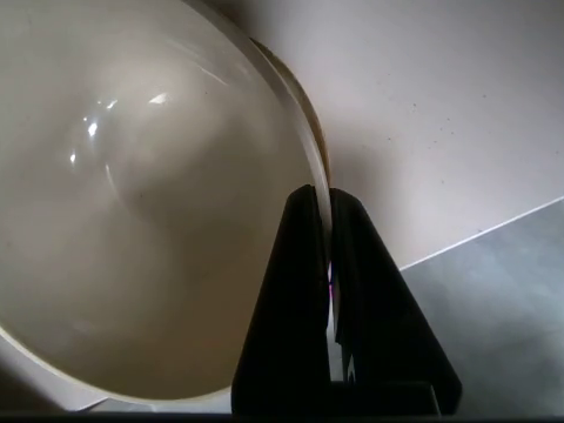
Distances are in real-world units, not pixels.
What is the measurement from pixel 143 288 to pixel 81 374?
4.2 centimetres

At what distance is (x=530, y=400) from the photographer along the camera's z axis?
0.52 m

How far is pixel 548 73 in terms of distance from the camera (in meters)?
0.15

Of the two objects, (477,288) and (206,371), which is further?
(477,288)

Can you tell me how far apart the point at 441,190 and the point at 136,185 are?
0.465 feet

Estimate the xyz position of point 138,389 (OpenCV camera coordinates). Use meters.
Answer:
(-0.057, 0.071, 0.155)

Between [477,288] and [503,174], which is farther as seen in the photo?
[477,288]

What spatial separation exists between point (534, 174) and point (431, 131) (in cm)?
4.6

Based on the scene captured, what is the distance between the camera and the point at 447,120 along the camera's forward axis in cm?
16.9

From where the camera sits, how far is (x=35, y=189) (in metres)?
0.18

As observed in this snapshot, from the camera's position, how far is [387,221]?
0.606 feet

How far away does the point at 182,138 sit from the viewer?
17.1 cm

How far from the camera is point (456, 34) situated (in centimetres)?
16.3

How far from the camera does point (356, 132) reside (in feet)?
0.61

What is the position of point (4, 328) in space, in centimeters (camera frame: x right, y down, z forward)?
(-11.4, 4.8, 16.1)

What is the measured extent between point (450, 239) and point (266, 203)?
0.09 meters

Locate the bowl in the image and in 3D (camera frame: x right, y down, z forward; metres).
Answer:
(96, 201), at (-0.088, -0.005, 0.185)
